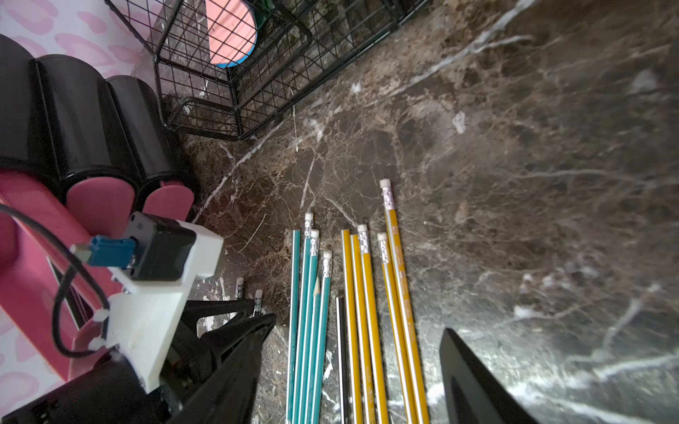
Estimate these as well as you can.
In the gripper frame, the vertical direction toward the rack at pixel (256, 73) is up.
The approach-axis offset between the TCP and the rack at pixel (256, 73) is 20.8 centimetres.
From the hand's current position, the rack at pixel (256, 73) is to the left.
